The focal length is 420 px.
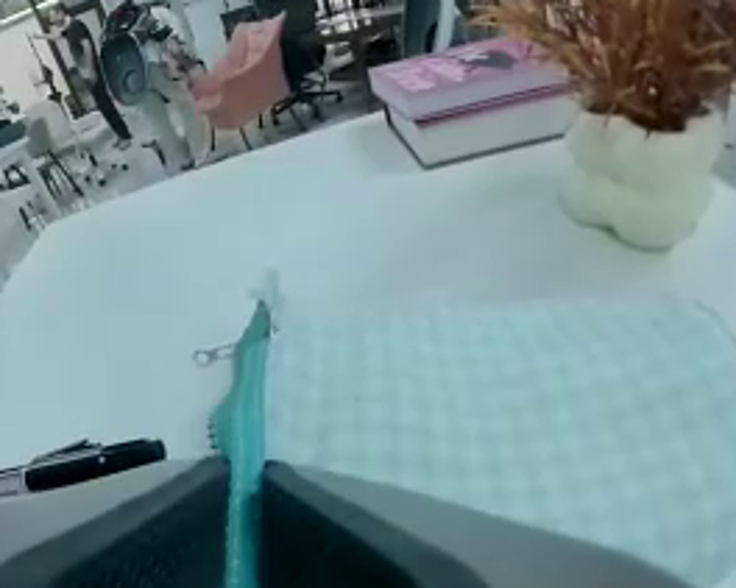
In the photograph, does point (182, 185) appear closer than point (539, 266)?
No

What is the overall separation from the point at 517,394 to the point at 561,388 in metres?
0.022

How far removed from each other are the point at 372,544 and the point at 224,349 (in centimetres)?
21.0

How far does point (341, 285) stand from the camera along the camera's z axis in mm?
300

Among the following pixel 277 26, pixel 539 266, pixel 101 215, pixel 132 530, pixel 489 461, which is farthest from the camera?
pixel 277 26

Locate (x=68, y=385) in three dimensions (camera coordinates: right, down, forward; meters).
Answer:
(-0.210, 0.072, 0.251)

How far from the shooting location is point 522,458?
17.8 cm

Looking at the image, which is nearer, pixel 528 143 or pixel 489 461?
pixel 489 461

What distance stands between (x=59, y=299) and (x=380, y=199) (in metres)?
0.329

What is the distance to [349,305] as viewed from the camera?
28.1 centimetres

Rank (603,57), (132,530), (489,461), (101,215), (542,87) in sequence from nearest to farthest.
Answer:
(132,530)
(489,461)
(603,57)
(542,87)
(101,215)

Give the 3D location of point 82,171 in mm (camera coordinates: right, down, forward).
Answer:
(-2495, -1098, 3075)

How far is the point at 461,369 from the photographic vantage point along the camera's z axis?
21.1 cm

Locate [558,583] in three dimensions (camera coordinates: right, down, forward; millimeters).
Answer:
(34, 47, 64)

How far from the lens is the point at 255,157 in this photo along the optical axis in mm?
538

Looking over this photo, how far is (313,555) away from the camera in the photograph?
0.086m

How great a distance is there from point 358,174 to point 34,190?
6.186 feet

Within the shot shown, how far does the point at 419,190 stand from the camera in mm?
384

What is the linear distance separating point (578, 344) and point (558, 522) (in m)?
0.089

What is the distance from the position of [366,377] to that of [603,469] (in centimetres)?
11.3

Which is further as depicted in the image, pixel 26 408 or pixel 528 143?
pixel 528 143

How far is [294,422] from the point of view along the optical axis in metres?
0.193

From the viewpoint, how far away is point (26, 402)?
24.1 cm
